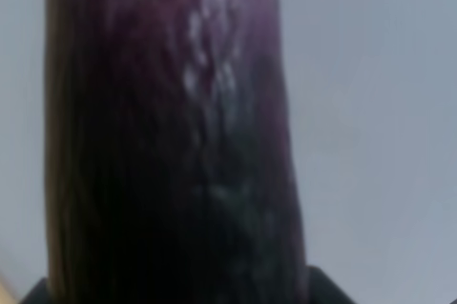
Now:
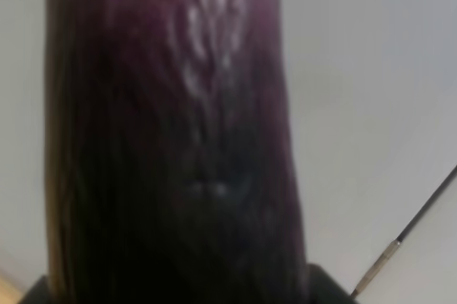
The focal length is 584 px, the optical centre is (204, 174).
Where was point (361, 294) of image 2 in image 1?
out of view
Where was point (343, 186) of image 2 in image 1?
[360, 277]
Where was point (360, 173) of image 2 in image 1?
[379, 269]
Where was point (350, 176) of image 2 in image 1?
[369, 270]
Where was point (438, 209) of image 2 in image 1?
out of view
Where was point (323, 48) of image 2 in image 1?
[376, 144]
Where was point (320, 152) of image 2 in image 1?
[346, 239]
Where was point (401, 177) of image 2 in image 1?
[418, 283]
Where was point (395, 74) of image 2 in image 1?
[437, 186]
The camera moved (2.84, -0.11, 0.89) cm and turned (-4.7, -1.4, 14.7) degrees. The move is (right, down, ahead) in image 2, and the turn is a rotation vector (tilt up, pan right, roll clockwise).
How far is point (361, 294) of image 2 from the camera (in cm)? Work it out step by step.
Match in image 1: out of view, so can't triangulate
Depth ≈ 36.5 cm
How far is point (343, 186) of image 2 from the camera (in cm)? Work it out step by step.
Match in image 1: (360, 277)
Lens distortion: small
Without the rotation = (360, 277) rotated by (4.7, 1.4, -14.7) degrees = (389, 185)
Disparity in x = 389 − 343 = 46 px
Pixels from centre = 389 − 204 = 185 px
Depth = (focal length × move right − pixels from centre × move ahead) / disparity = (584 × 2.84 − 185 × 0.89) / 46 = (1658.56 − 164.65) / 46 = 1493.91 / 46 = 32.5 cm
